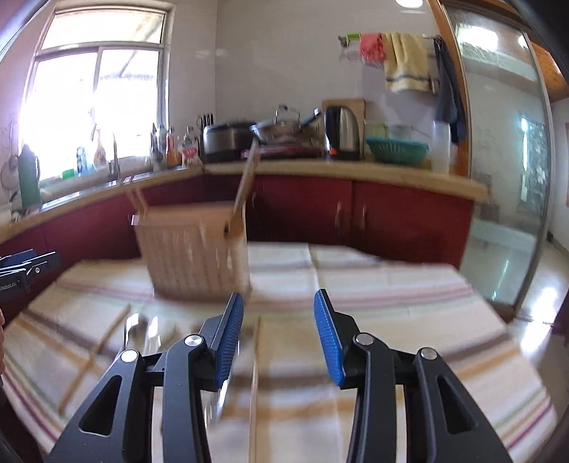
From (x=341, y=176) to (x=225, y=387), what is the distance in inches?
24.03

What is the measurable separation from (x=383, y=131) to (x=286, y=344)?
94.5 cm

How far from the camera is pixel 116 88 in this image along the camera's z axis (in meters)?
0.96

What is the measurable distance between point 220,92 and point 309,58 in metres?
0.83

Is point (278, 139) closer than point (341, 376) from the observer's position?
No

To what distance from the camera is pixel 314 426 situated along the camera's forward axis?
148mm

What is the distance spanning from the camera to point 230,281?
0.32 meters

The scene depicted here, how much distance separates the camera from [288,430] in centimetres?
14.5

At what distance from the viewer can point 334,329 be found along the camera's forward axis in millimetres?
83

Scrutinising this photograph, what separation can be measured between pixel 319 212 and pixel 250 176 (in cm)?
43.9

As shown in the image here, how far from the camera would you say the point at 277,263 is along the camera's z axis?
48.1 cm

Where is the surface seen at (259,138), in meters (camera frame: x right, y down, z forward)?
(-0.120, -0.459, 1.020)

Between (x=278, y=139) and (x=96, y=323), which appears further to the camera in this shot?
(x=278, y=139)

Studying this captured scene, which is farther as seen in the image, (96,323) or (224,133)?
(224,133)

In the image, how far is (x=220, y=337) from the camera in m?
0.08

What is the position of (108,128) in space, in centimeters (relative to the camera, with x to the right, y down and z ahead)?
(-100.6, -61.6, 87.8)

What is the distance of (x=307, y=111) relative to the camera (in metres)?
1.21
